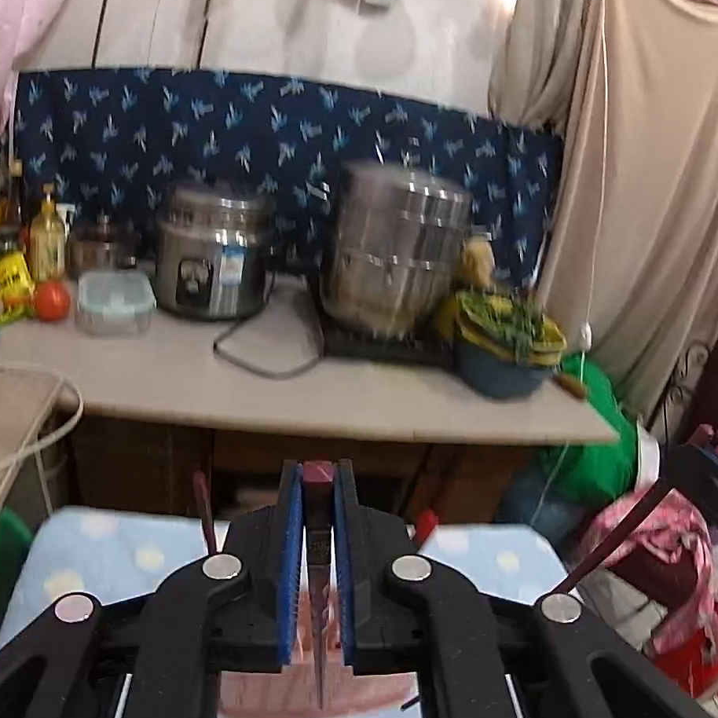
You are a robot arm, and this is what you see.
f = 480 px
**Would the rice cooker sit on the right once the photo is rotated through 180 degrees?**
Yes.

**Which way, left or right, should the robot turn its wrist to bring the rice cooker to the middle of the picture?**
Left.

